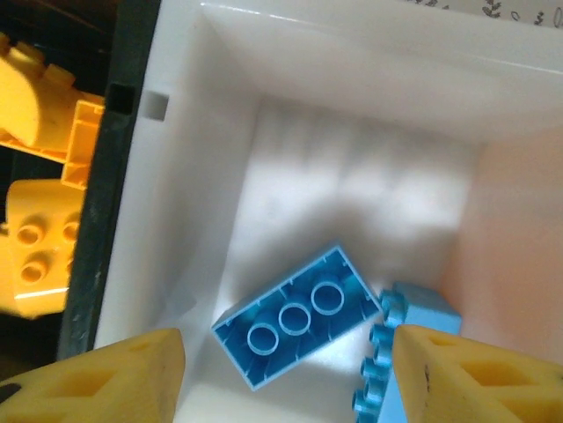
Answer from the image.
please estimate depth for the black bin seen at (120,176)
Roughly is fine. 3 inches
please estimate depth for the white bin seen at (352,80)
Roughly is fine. 4 inches
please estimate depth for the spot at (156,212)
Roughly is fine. 3 inches
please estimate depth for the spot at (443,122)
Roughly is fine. 5 inches
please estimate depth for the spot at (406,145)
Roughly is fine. 6 inches
